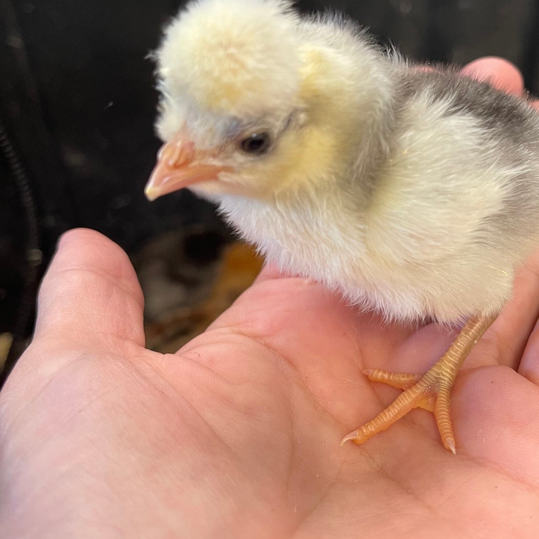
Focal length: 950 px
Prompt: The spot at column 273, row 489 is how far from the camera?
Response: 15.0 cm.

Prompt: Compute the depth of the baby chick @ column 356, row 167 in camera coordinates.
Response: 15.1 cm.

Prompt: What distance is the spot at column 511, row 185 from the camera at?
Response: 16.4 cm.

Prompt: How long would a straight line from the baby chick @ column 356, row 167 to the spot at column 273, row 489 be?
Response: 5.3 cm.

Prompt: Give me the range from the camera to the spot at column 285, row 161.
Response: 14.7 cm.

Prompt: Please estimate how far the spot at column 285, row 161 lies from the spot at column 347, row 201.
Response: 1.2 cm.

